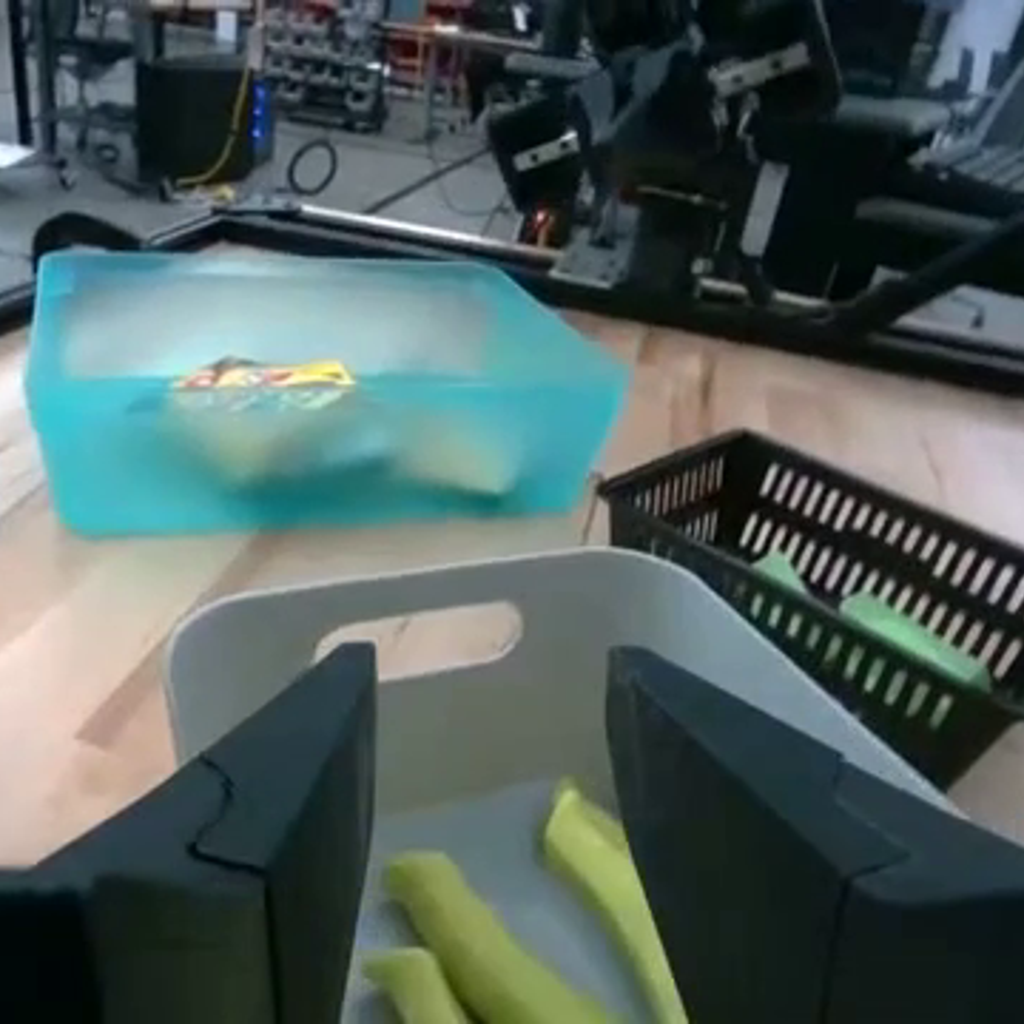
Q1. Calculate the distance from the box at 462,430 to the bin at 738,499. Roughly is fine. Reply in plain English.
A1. Going straight from the box at 462,430 to the bin at 738,499 covers 14cm.

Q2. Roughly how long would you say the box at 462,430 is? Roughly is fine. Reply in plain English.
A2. In the real world, the longest dimension of the box at 462,430 is about 27cm.

